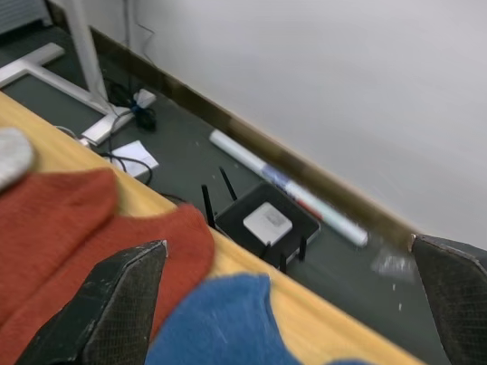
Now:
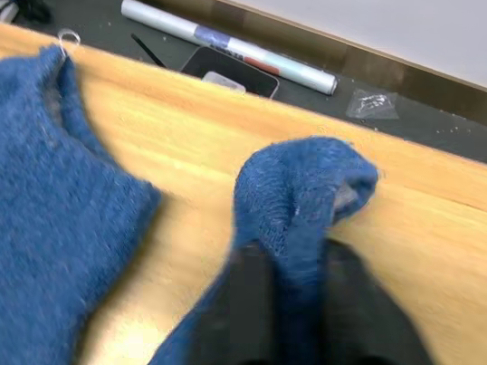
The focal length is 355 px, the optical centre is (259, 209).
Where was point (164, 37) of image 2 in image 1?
[236, 164]
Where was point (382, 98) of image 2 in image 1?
[403, 261]
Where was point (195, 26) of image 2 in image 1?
[263, 164]
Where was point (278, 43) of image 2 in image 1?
[326, 194]
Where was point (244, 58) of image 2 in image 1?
[297, 199]
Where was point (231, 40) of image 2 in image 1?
[289, 182]
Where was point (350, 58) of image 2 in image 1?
[381, 222]
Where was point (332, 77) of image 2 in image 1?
[365, 233]
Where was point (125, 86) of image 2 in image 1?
[291, 296]
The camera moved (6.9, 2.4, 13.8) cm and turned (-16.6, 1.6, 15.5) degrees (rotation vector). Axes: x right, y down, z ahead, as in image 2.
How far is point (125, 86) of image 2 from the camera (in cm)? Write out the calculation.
Match in image 1: (291, 296)
Lens distortion: small
Corrected for the turn = (291, 296) rotated by (16.6, -1.6, -15.5) degrees = (288, 183)
Disparity in x = 288 - 125 = 163 px
Pixels from centre = 288 - 259 = 29 px
Depth = (focal length * move right - pixels from centre * move ahead) / disparity = (355 * 6.9 - 29 * 13.8) / 163 = (2449.5 - 400.2) / 163 = 2049.3 / 163 = 12.6 cm
